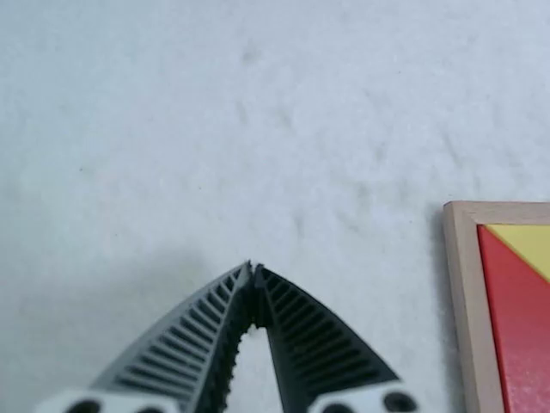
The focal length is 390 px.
Operator: please estimate depth for the spot at pixel (51, 318)
I need it in m.
Robot: Approximately 0.135 metres.
Operator: What's the z-distance of the spot at pixel (449, 281) from the camera, in m?
Robot: 0.146 metres.
Operator: What's the distance from my viewpoint to the spot at pixel (533, 376), in m?
Robot: Estimated at 0.132 metres.
Operator: Given 0.4 metres, is the spot at pixel (486, 121) nearer the camera than that? True or false?
Robot: True.
